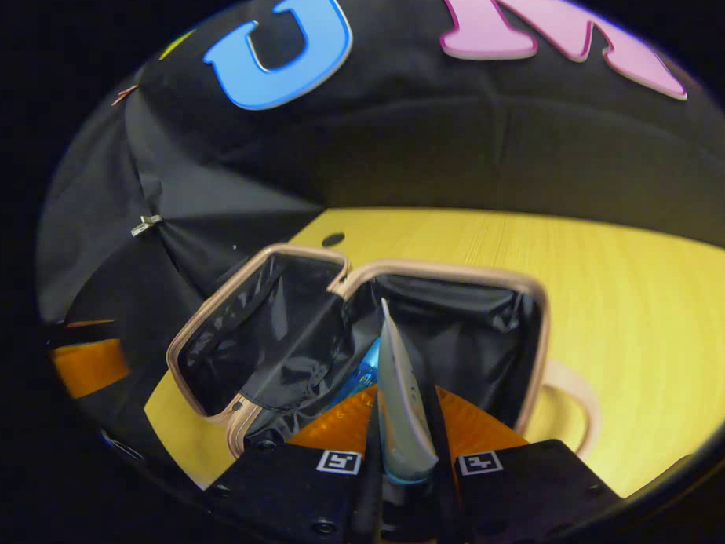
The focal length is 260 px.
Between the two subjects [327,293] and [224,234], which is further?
[224,234]

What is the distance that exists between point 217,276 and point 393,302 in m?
0.733

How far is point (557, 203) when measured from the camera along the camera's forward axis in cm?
30.8

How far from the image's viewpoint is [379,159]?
402 millimetres

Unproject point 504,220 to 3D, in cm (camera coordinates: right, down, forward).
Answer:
(25.9, -11.1, 40.2)

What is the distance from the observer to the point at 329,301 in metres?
0.279

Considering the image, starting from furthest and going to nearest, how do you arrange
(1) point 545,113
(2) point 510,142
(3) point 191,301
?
(3) point 191,301
(2) point 510,142
(1) point 545,113

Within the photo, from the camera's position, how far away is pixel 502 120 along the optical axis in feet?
0.780

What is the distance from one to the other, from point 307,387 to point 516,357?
22.3 cm

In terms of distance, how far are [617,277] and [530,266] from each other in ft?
0.484

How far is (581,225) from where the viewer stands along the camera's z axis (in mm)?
317

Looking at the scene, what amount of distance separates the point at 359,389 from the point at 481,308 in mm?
157

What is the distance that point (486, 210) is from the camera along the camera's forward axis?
0.418m

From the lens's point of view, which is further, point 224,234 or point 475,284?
point 224,234

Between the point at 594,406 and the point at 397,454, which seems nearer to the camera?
the point at 397,454

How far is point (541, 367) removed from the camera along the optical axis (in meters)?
0.137

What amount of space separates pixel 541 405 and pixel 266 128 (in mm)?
637

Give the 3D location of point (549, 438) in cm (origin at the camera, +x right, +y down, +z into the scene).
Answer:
(16.3, 17.7, 13.0)

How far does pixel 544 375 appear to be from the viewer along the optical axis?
13.3 centimetres

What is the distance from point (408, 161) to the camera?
0.382 m

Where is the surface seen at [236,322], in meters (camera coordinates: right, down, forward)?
(-0.192, 0.082, 0.335)

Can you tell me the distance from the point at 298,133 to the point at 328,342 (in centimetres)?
41.6

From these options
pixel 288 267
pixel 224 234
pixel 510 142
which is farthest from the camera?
pixel 224 234
